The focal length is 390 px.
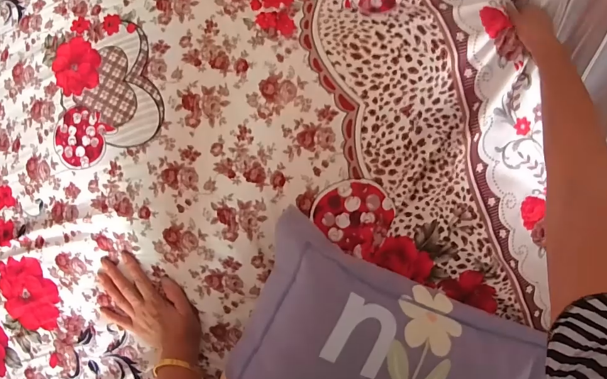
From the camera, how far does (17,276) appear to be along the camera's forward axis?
0.426m

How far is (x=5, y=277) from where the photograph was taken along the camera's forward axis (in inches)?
16.71

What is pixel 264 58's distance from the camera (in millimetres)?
447

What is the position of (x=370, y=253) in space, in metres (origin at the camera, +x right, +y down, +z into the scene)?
(0.081, 0.079, 0.461)

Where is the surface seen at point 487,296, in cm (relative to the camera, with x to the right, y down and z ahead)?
(24.7, 15.4, 47.0)

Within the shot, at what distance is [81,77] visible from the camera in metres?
0.434

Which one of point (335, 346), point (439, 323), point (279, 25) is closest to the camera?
point (335, 346)

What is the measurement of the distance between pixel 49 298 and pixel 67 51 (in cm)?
34.2

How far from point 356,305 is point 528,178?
289 mm

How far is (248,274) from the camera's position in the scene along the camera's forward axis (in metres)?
0.466

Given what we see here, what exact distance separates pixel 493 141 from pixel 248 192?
31.4cm

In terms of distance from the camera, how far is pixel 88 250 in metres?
0.449

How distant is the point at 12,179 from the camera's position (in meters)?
0.425

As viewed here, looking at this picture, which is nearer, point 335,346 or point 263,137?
point 335,346

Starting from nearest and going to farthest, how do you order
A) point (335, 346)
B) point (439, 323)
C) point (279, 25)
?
point (335, 346) → point (439, 323) → point (279, 25)

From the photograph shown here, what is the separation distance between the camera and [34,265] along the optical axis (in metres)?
0.430

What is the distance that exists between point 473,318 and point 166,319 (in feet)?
1.243

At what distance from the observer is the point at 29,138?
16.89 inches

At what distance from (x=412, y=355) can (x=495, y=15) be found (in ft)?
1.381

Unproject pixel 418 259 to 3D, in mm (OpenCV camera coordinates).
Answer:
(146, 92, 474)

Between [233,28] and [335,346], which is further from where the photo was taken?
[233,28]

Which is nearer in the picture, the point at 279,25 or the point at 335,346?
the point at 335,346

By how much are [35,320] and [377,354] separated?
0.457 metres
